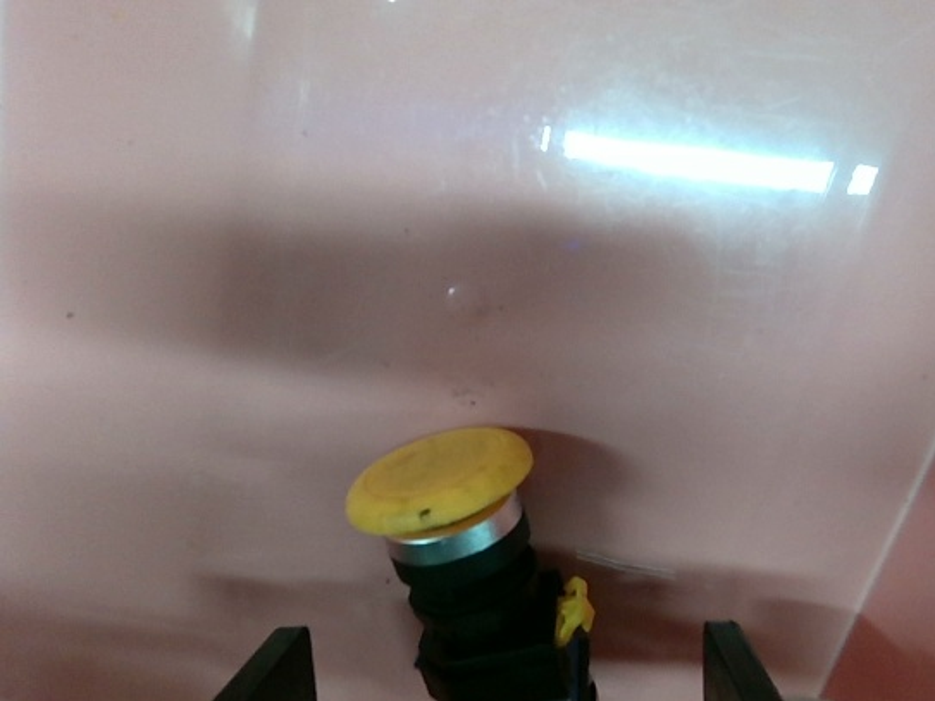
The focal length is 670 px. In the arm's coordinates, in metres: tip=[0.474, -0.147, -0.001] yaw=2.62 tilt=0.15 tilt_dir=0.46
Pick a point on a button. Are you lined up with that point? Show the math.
Button: at (474, 605)
Spot straight below the gripper: (511, 658)
Error right in the picture ≈ -0.003 m
Error up in the picture ≈ 0.028 m
Picture right, in the arm's axes = (cos(yaw), sin(yaw)) = (cos(2.62), sin(2.62)) = (-0.867, 0.498)
Picture up, in the arm's axes = (-sin(yaw), cos(yaw)) = (-0.498, -0.867)
Move = error right × picture right + error up × picture up = -0.003 × (-0.867, 0.498) + 0.028 × (-0.498, -0.867) = (-0.011, -0.026) m
Target = tip + move = (0.474, -0.147) + (-0.011, -0.026) = (0.463, -0.173) m
Length of the move = √((-0.011)² + (-0.026)²) = 0.028 m
Lined up (within 0.02 m)? 0.028 ≥ 0.02, so no
